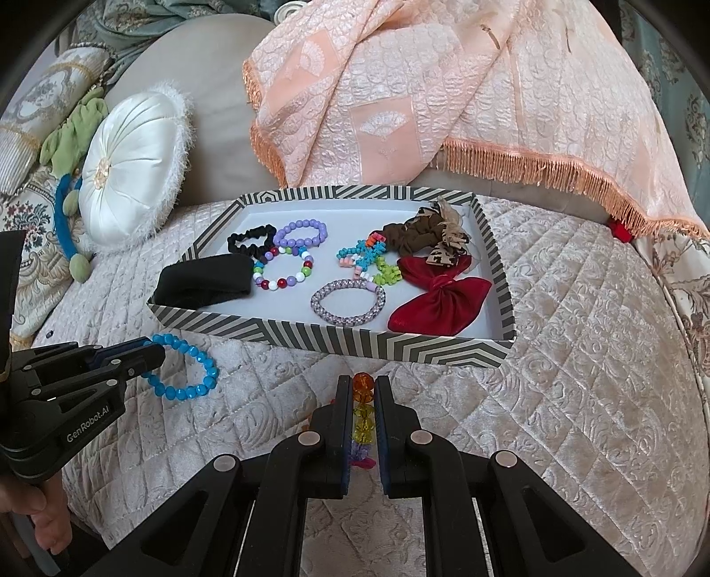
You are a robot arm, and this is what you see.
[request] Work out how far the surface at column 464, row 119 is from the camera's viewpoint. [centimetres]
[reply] About 28.9 cm.
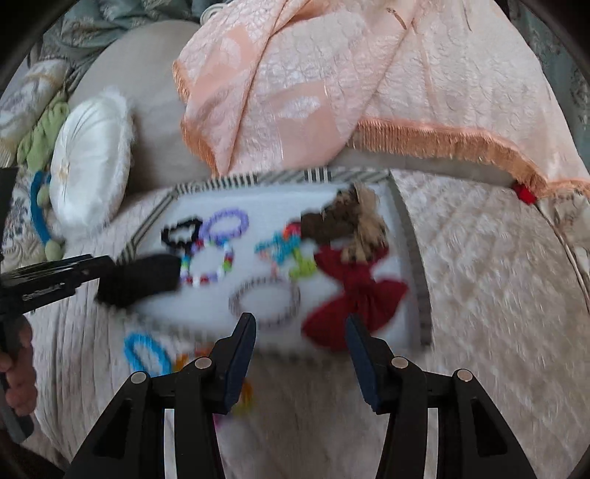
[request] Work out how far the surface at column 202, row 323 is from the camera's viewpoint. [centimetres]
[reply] About 18.9 cm.
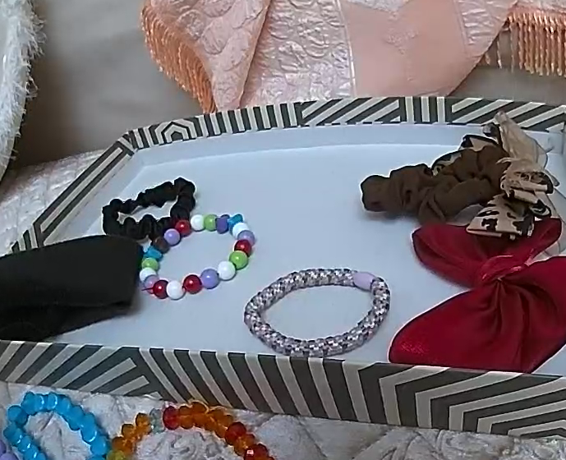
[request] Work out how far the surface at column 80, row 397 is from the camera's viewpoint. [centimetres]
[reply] About 21.8 cm.
